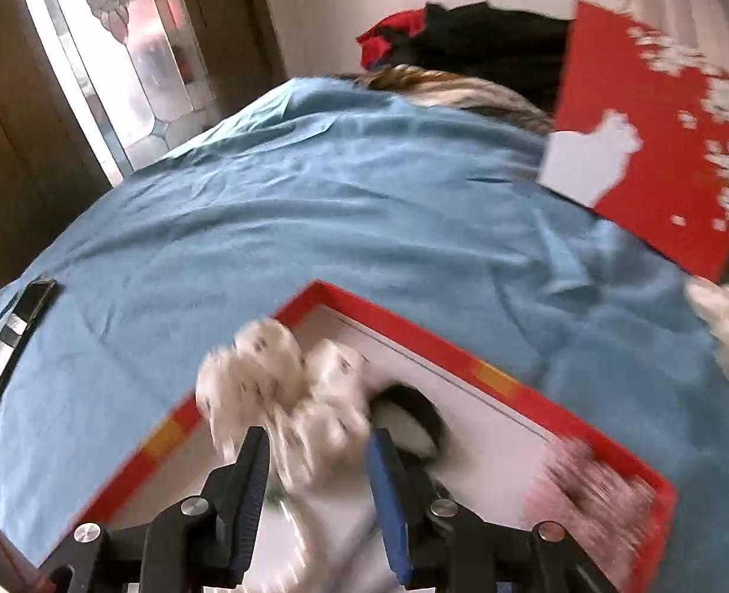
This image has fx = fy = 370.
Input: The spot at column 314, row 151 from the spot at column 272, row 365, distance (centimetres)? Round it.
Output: 34 centimetres
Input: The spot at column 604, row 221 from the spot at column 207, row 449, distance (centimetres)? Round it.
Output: 41 centimetres
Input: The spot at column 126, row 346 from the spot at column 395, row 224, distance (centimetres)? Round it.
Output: 25 centimetres
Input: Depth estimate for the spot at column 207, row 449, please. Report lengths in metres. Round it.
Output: 0.18 metres
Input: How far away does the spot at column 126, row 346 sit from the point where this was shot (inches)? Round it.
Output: 10 inches
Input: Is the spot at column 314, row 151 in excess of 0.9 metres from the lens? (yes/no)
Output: No
